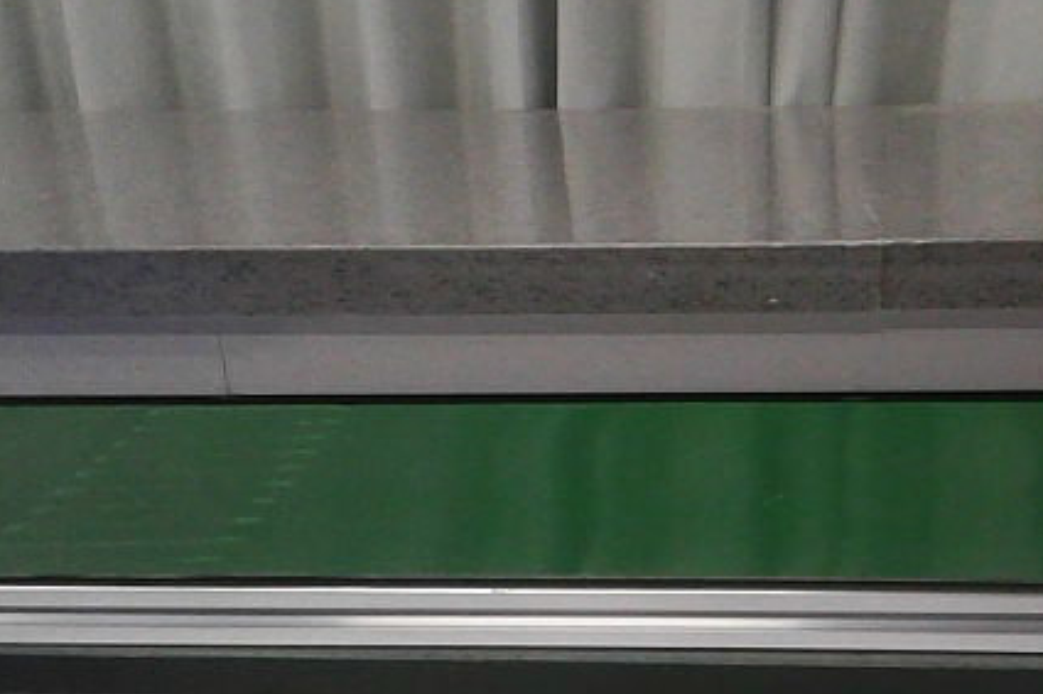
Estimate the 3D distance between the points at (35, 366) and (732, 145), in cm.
73.7
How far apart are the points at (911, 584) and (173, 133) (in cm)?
122.6
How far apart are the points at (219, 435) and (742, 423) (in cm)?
20.2
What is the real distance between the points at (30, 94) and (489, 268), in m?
0.93
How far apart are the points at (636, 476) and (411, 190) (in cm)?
95.5
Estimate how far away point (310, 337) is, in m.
0.69
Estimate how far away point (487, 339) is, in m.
0.69
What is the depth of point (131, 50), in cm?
125.4
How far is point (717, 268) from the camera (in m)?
0.65
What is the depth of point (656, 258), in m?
0.65
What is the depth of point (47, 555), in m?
0.37
